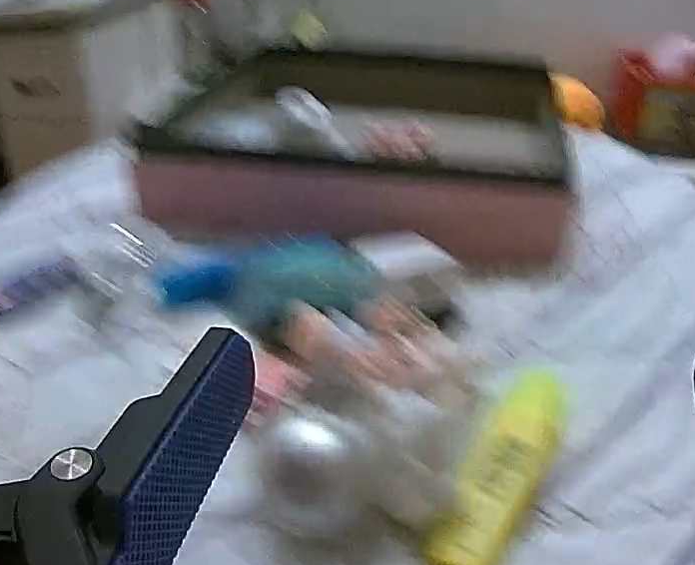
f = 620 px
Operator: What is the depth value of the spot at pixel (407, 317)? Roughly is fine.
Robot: 0.27 meters
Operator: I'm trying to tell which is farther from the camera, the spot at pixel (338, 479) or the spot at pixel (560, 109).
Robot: the spot at pixel (560, 109)
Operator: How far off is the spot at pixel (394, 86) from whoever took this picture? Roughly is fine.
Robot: 0.53 meters
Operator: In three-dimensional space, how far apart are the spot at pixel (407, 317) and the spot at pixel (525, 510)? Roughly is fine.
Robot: 0.10 meters
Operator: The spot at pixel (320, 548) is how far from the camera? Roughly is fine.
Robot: 0.21 meters
